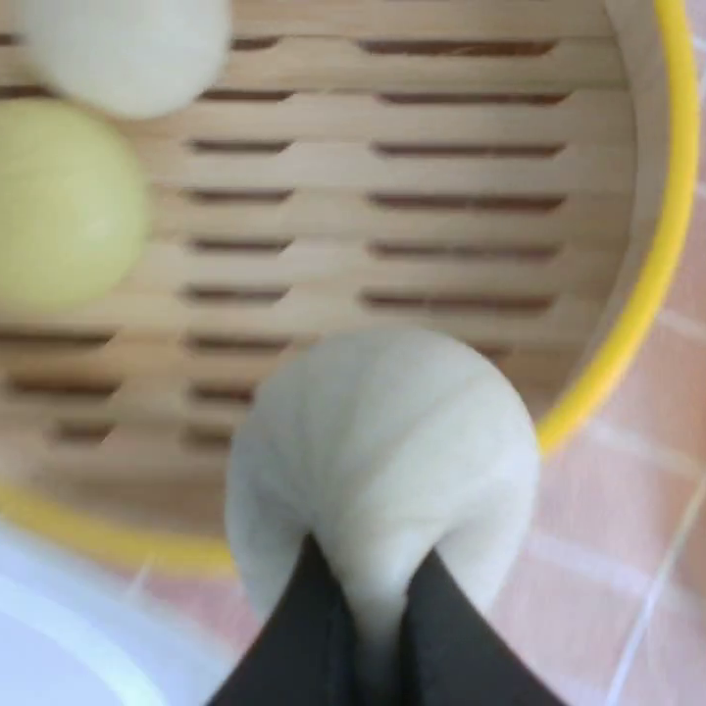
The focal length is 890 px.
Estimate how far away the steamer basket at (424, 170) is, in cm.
23.4
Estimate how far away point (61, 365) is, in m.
0.242
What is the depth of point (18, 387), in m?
0.246
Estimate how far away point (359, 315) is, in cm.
23.1
